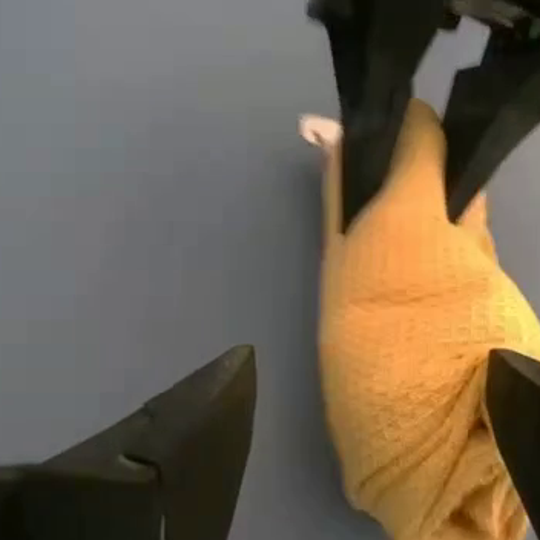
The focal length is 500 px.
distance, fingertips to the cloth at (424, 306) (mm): 28
